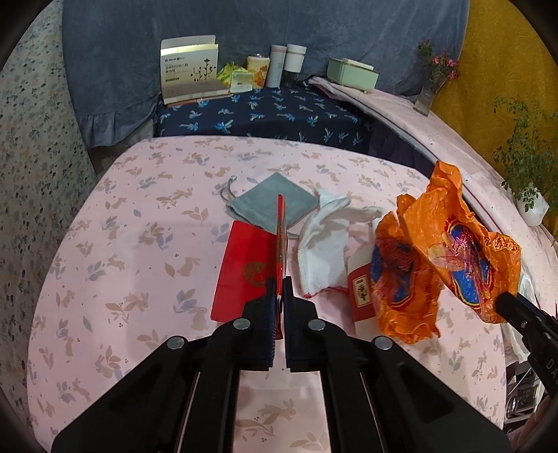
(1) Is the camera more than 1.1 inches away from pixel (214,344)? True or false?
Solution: true
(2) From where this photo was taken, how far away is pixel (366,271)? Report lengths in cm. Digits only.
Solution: 18
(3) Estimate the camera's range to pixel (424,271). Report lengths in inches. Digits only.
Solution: 6
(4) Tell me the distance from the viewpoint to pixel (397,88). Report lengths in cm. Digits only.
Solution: 91
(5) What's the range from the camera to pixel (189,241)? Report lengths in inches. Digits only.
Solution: 9
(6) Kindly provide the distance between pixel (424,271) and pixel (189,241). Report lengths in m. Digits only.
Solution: 0.24
